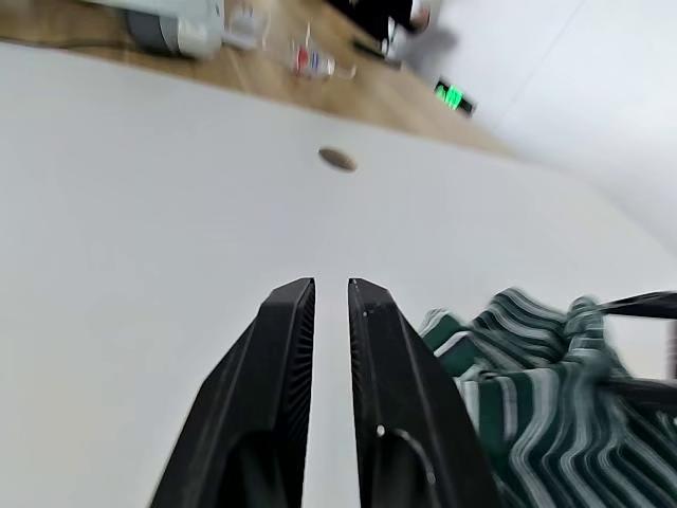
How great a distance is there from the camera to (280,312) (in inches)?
2.83

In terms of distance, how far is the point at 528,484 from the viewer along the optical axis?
0.555ft

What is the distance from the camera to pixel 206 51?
373 mm

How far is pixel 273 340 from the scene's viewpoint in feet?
0.214

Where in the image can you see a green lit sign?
(453, 97)

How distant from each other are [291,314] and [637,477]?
0.254 m

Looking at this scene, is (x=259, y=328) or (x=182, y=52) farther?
(x=182, y=52)

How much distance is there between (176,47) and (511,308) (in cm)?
43.9

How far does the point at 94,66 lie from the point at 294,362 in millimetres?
398

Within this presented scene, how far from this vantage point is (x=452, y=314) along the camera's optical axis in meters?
0.253

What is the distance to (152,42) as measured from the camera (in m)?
0.341

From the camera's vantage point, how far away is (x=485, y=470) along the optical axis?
5.0 centimetres

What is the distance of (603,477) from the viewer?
0.610 ft

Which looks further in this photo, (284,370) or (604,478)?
(604,478)

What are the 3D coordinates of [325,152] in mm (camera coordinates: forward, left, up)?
(376, 18, 140)

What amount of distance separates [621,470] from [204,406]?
10.05 inches

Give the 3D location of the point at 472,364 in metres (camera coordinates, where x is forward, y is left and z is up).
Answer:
(0.214, -0.088, -0.062)

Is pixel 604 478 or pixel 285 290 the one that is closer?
pixel 285 290
